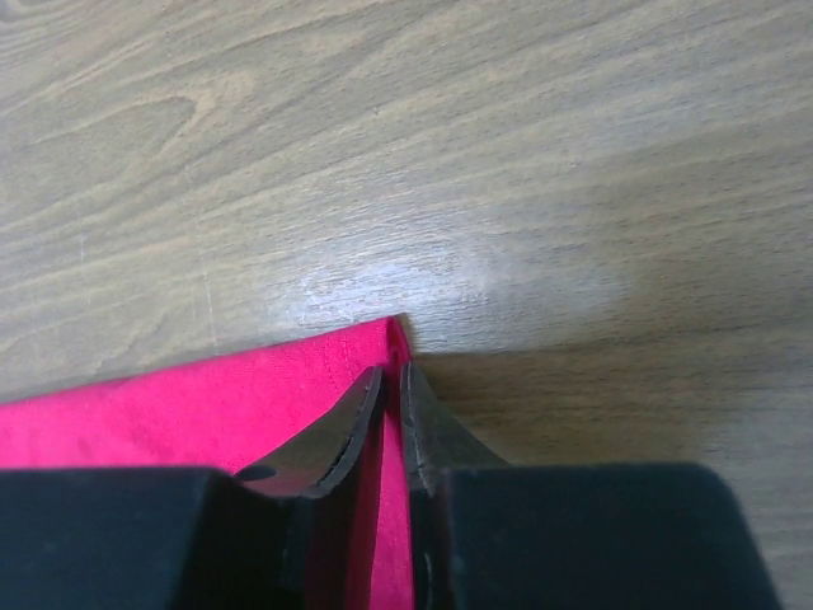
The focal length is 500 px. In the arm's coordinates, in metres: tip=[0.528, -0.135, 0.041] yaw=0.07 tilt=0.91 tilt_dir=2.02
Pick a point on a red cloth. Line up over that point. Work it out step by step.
Red cloth: at (221, 412)
Where the gripper would land: (391, 373)
Offset right in the image ≈ -0.072 m
Offset up in the image ≈ -0.020 m
Image right, in the arm's axes = (cos(yaw), sin(yaw)) = (cos(0.07), sin(0.07)) = (0.998, 0.070)
Image up, in the arm's axes = (-sin(yaw), cos(yaw)) = (-0.070, 0.998)
Move = offset right × image right + offset up × image up = -0.072 × (0.998, 0.070) + (-0.020) × (-0.070, 0.998) = (-0.070, -0.025) m
Goal = tip + move = (0.528, -0.135) + (-0.070, -0.025) = (0.458, -0.160) m
Length of the move = √((-0.070)² + (-0.025)²) = 0.074 m
Lined up to begin with (within 0.02 m)? 0.074 ≥ 0.02, so no
